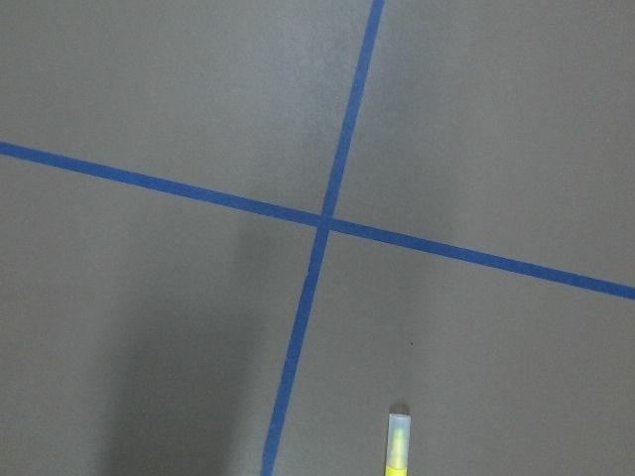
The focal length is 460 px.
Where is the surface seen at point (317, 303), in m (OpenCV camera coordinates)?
(-0.001, 0.053, 0.356)

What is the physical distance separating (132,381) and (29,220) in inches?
5.78

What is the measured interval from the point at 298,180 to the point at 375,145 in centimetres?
7.1

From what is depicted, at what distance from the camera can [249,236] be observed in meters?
0.36

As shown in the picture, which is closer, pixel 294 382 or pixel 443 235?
pixel 294 382

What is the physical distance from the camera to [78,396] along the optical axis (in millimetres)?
333

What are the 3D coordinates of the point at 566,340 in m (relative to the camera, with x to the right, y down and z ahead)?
(0.198, 0.083, 0.365)

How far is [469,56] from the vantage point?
1.310ft

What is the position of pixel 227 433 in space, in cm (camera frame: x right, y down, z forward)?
(-6.6, 14.5, 33.6)

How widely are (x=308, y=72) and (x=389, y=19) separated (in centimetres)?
8.9

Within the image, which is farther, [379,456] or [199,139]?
[199,139]

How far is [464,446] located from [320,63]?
0.33 m

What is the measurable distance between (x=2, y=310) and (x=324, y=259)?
9.60 inches

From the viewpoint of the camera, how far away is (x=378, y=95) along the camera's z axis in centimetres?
38.7

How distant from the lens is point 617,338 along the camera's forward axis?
368 millimetres

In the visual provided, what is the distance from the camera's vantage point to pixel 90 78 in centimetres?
37.2

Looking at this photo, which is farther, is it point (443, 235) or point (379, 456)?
point (443, 235)

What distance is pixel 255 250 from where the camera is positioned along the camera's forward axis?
14.15 inches

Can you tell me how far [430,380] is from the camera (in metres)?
0.35

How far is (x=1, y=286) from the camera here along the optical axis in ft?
1.12

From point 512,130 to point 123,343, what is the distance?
0.36 metres
